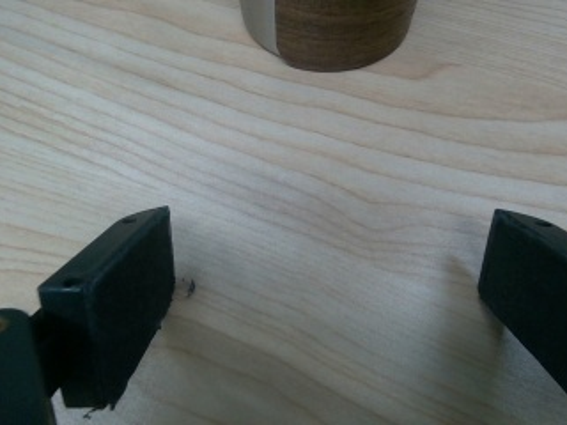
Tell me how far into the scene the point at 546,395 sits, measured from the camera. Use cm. 9.0 cm
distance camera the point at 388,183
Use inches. 4.6 in
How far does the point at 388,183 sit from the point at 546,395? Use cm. 6.7 cm
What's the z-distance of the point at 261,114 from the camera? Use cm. 13.1 cm
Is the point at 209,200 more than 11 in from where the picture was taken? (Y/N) N
